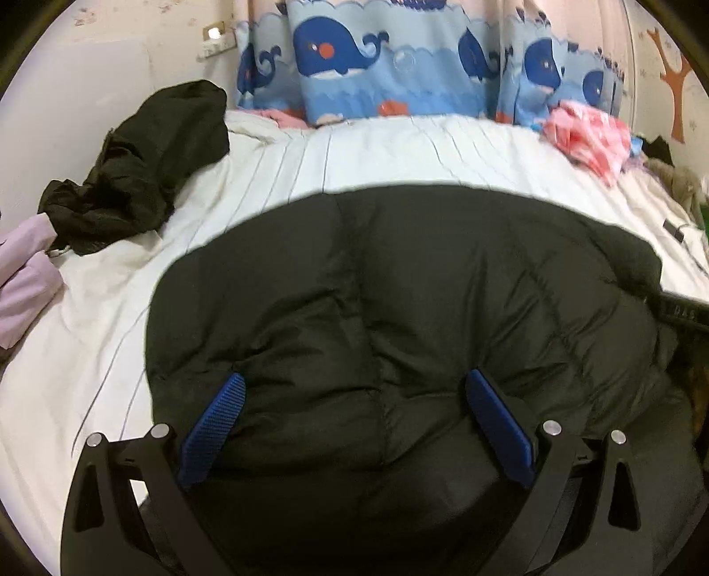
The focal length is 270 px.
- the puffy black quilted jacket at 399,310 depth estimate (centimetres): 13.0
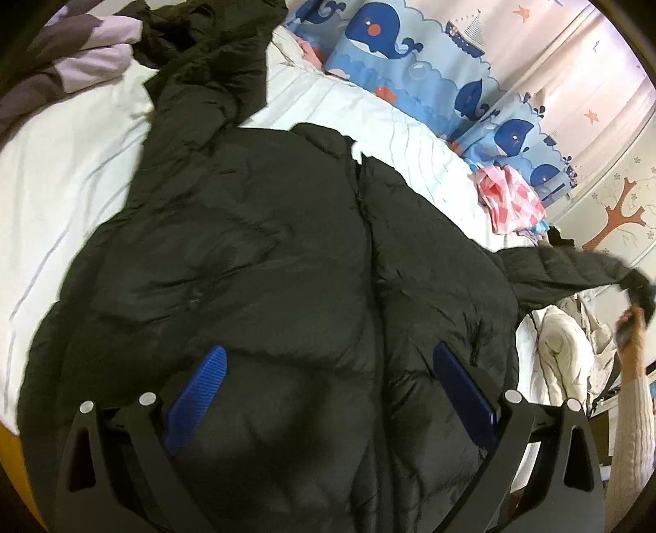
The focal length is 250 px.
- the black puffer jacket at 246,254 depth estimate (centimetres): 20.6
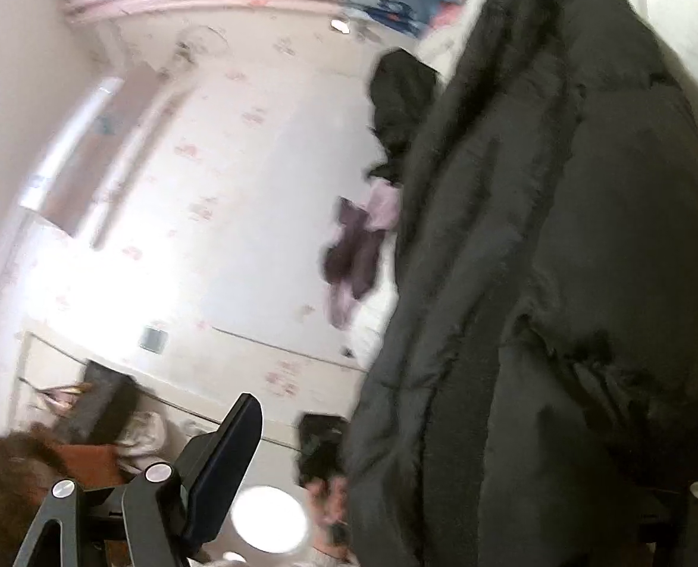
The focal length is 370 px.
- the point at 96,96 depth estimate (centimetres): 141.4
